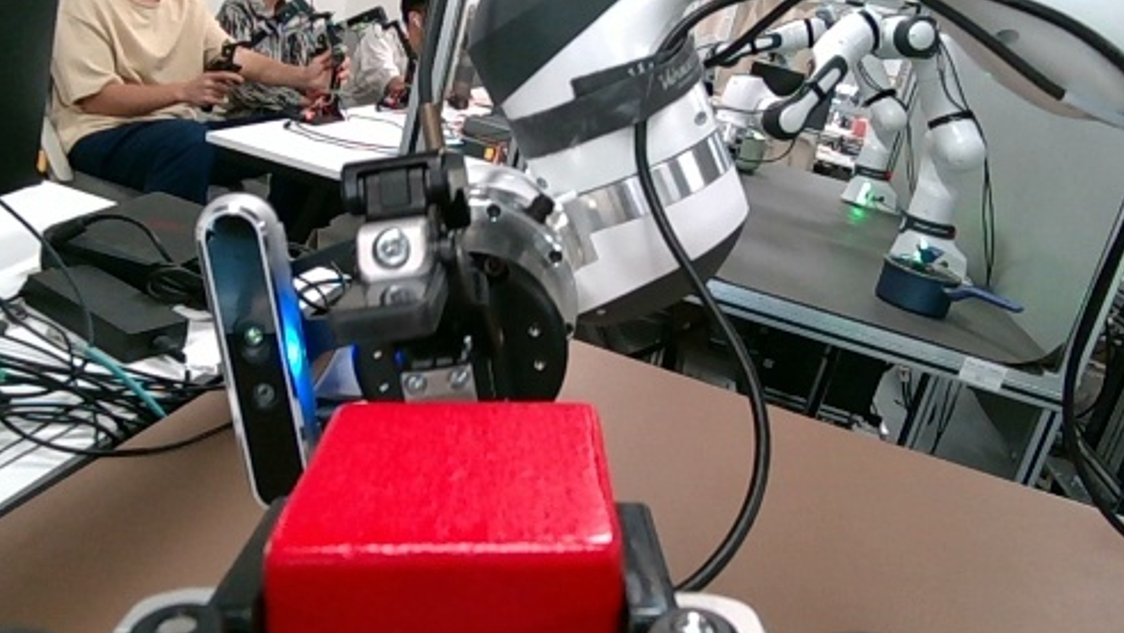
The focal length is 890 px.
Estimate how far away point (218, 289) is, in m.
0.251
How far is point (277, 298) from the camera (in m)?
0.254
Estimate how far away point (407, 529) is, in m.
0.119
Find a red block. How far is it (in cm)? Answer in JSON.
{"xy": [444, 558], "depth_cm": 11.3}
